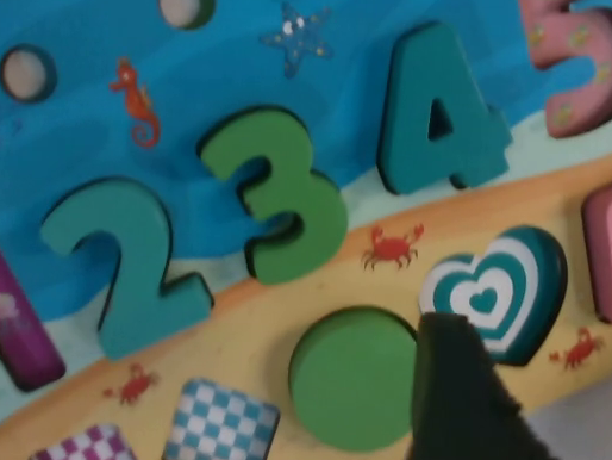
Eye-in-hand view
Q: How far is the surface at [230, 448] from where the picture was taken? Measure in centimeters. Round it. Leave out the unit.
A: 18
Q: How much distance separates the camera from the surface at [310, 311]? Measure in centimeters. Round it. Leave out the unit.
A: 17
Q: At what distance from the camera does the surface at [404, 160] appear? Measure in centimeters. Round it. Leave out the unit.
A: 16
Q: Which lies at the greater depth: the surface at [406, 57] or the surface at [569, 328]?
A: surface at [569, 328]
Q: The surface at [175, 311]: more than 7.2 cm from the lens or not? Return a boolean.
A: true
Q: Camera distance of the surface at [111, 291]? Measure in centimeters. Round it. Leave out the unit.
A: 16
